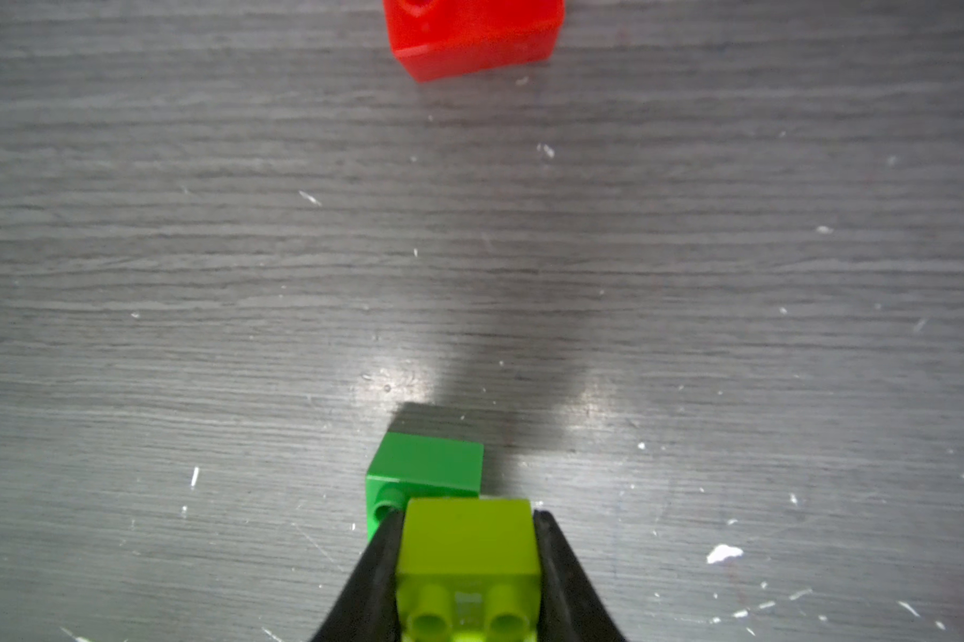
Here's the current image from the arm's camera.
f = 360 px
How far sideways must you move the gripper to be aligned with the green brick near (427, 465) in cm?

Left 1.6 centimetres.

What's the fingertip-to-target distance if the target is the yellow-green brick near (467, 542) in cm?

1.7 centimetres.

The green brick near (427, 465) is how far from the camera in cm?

10.3 centimetres.

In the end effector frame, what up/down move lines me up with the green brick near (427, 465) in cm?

Up 0.8 centimetres.

